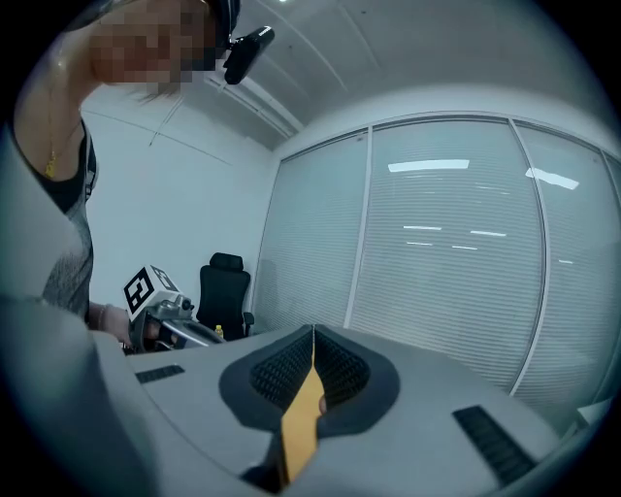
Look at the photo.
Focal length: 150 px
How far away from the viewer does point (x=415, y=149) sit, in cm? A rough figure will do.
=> approximately 74 centimetres
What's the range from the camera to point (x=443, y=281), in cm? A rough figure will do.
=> approximately 59 centimetres
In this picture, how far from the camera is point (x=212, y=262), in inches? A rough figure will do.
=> approximately 53 inches
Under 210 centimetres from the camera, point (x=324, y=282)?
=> yes
